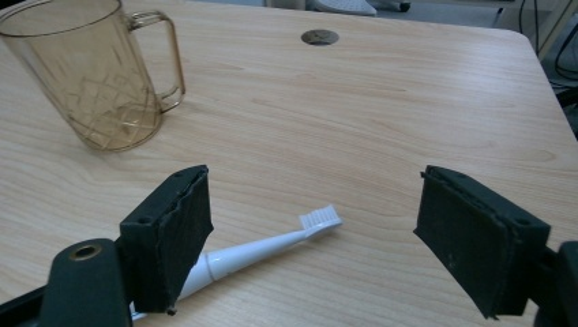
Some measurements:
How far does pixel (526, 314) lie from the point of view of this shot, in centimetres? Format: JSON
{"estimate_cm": 15.2}
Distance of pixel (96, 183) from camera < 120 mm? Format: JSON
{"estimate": false}
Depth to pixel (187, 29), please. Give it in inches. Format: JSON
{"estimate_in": 16.5}
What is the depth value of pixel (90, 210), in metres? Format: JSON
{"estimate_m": 0.209}
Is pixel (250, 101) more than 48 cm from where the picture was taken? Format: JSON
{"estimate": false}
